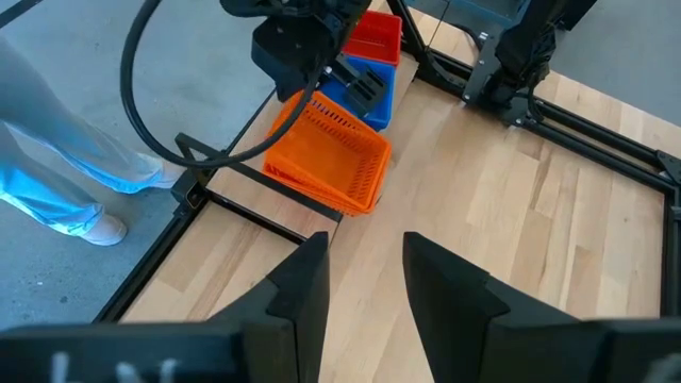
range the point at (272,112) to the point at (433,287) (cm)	53.1
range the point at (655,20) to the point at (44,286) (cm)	364.7
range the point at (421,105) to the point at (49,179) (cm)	100.7
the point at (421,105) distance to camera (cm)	67.3
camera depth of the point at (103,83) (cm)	145.6
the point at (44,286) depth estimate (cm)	117.1
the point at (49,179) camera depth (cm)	93.9
